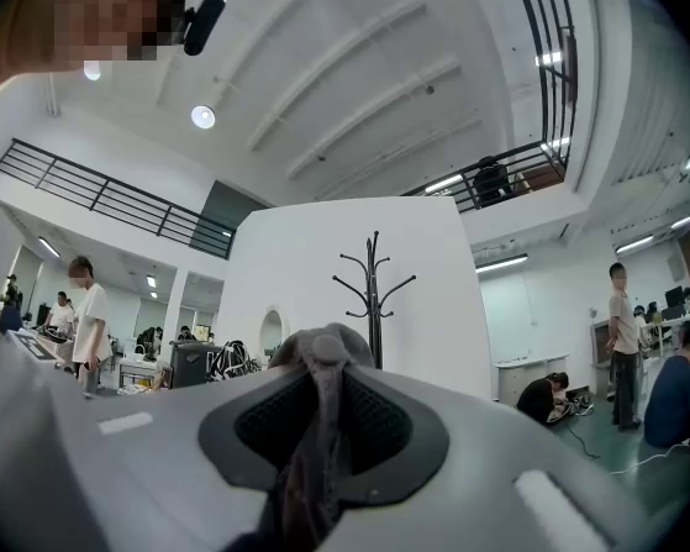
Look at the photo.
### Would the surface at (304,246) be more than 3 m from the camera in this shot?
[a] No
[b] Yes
[a]

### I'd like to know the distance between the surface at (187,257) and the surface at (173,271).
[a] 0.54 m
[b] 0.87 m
[a]

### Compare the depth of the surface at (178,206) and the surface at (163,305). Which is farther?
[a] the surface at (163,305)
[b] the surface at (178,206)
[a]

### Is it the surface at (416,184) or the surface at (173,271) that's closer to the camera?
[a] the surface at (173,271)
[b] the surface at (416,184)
[a]

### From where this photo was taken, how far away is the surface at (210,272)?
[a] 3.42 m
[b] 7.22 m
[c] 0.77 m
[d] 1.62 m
[a]

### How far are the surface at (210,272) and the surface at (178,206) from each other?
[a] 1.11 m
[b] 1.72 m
[b]

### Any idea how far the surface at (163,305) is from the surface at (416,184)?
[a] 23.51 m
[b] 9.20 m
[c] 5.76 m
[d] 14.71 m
[b]

